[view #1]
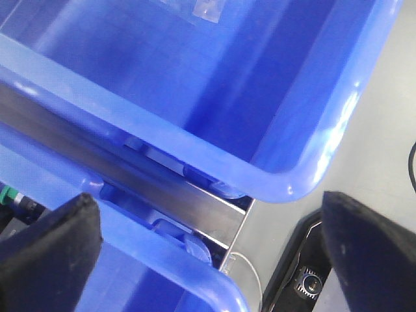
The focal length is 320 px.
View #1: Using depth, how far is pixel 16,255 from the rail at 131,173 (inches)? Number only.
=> 9.0
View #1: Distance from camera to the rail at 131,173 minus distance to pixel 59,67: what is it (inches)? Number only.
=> 4.4
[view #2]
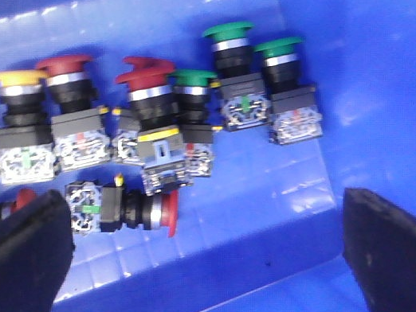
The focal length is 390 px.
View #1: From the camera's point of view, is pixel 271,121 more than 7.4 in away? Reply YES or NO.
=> YES
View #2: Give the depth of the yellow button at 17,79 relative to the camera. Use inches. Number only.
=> 9.5
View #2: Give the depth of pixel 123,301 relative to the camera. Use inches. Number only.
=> 12.0
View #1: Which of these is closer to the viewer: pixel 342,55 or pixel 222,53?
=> pixel 342,55
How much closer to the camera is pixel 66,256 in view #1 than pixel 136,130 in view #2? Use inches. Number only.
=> 7.0
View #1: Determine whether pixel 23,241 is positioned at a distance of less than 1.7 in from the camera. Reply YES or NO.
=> NO
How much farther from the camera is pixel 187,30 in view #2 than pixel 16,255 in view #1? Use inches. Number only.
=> 8.8
